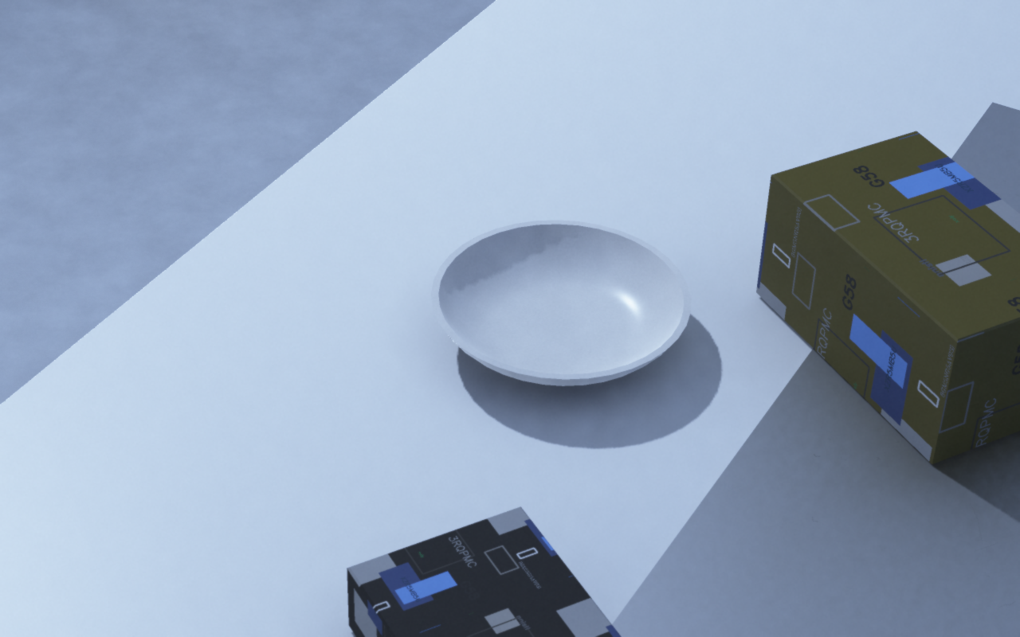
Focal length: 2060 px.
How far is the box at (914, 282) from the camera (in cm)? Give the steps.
Real size ≈ 9.4 cm
Endpoints: (833, 366), (999, 196)
Size in the image = √((999 − 833)² + (366 − 196)²) = 238 px
Depth = focal length × real size ÷ size in the image = 2060 × 9.4 ÷ 238 = 81.4 cm
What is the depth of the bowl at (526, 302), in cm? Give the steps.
Real size ≈ 10.4 cm
Endpoints: (432, 302), (690, 302)
Size in the image = 690 − 432 = 258 px
Depth = focal length × real size ÷ size in the image = 2060 × 10.4 ÷ 258 = 83.0 cm
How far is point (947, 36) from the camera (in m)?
1.041
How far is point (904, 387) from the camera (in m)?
0.785
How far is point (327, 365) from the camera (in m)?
0.823
